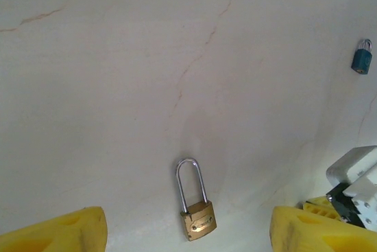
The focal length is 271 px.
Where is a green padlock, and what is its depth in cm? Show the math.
Position in the image: (361, 58)
Opposite edges: (358, 73), (367, 38)
Apparent size = √((367 - 358)² + (73 - 38)²) = 36 px
True size ≈ 4.5 cm
Depth = focal length · true size / apparent size = 271 · 4.5 / 36 = 33.9 cm
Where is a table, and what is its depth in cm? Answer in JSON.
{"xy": [67, 93], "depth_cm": 18.7}
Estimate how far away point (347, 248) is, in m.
0.071
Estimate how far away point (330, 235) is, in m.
0.070
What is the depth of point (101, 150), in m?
0.201
